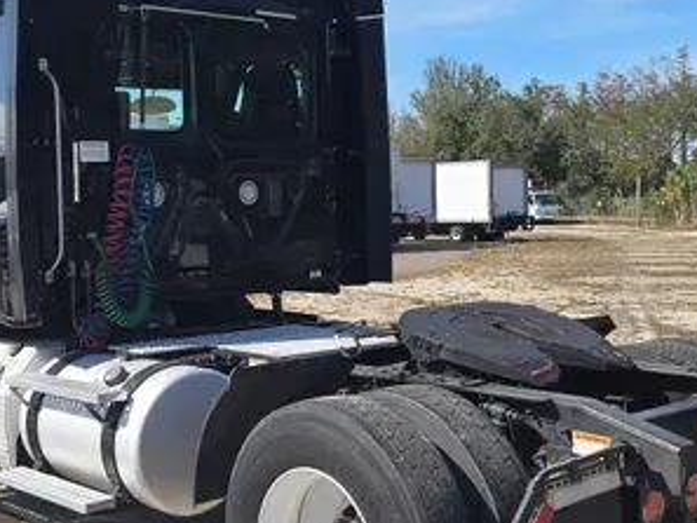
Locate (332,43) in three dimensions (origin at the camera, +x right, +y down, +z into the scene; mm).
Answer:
(-94, -1246, 6696)

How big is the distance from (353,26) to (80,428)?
2.80 metres

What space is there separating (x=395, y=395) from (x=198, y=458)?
1.07 m

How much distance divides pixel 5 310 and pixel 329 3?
2.50 metres

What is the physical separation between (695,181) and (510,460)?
2617 inches

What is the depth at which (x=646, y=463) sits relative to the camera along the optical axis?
3.78 m

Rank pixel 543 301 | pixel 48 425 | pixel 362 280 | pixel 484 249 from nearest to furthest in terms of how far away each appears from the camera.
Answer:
1. pixel 48 425
2. pixel 362 280
3. pixel 543 301
4. pixel 484 249

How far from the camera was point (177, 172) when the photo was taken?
20.1ft

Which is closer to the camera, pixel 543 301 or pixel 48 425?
pixel 48 425

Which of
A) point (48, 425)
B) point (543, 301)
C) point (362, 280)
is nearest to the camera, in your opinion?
point (48, 425)

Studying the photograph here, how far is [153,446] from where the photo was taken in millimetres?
4989

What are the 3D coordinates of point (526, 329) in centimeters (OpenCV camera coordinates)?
(71, 27, 469)

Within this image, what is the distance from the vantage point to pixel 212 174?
20.5 ft

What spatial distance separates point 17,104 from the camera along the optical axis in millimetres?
5693

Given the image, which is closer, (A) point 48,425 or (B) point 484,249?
(A) point 48,425

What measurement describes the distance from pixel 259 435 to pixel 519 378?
0.96 m

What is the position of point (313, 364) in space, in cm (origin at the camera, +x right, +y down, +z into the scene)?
(-15, 43, 496)

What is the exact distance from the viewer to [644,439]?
379 centimetres

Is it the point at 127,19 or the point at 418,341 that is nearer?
the point at 418,341

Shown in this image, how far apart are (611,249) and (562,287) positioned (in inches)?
632

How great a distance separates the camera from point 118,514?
252 inches

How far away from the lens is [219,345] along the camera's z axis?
564 cm

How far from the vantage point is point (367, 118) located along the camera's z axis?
669 centimetres
